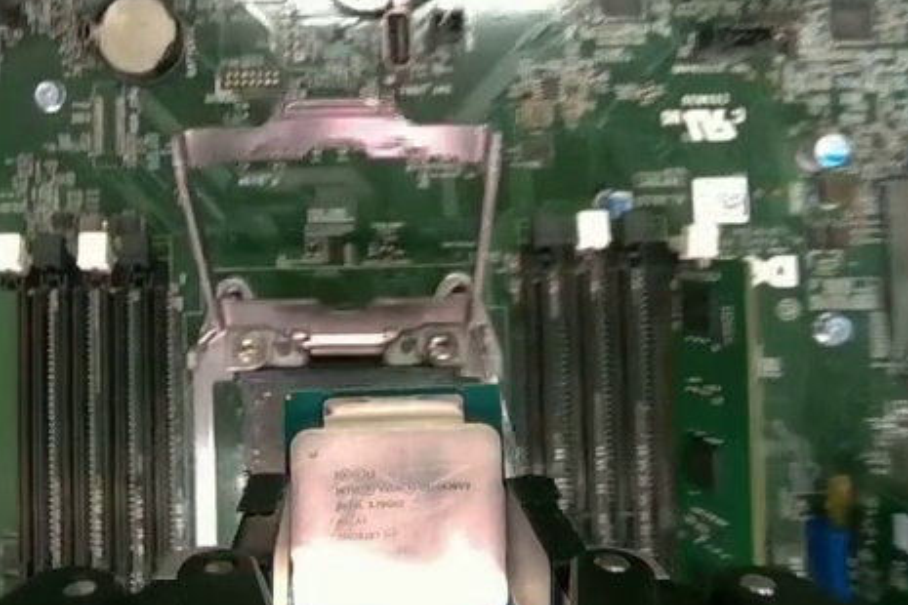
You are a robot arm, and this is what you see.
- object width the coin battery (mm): 20
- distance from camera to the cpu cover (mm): 195
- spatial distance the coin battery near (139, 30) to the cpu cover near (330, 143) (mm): 55
